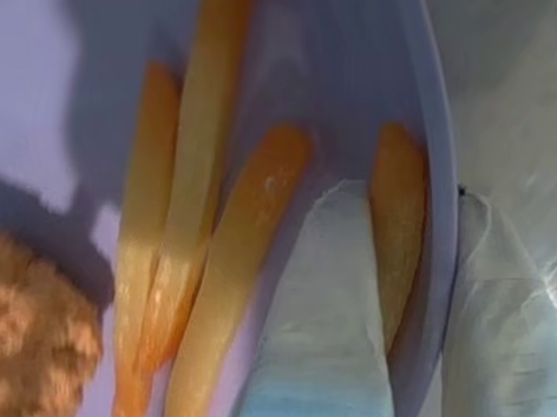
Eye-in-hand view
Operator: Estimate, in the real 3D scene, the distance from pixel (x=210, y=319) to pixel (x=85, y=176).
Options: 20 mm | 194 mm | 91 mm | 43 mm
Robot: 43 mm
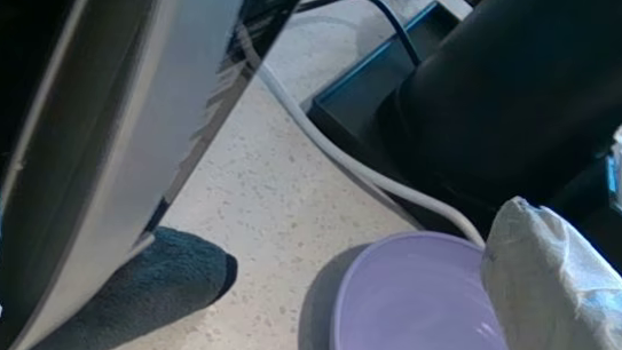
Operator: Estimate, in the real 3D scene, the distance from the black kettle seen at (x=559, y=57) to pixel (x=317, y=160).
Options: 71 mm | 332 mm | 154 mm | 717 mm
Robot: 154 mm
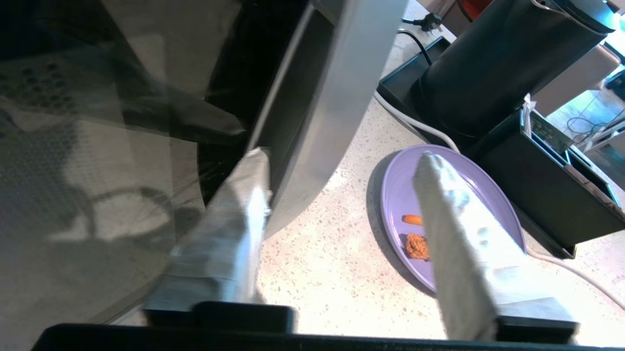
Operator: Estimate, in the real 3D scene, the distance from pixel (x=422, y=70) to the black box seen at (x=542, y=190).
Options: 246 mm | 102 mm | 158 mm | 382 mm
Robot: 246 mm
